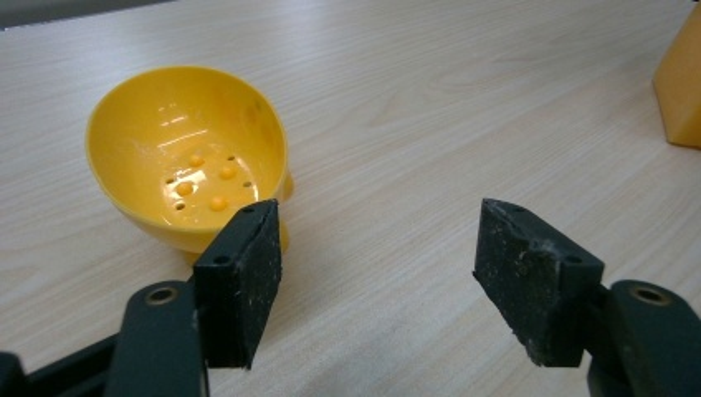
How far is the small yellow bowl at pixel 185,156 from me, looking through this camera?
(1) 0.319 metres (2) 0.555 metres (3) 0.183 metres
3
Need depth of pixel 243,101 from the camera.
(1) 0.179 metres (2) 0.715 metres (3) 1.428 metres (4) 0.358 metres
1
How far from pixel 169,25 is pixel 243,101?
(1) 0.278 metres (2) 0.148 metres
1
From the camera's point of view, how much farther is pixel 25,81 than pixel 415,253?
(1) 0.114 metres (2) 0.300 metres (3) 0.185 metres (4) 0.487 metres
1
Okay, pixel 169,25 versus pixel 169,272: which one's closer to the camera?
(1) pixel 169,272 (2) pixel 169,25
1
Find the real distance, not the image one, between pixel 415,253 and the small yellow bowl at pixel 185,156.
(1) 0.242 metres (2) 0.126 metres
2
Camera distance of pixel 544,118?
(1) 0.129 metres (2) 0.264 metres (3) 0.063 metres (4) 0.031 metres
2
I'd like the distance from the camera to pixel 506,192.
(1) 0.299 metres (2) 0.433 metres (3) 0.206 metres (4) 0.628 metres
3
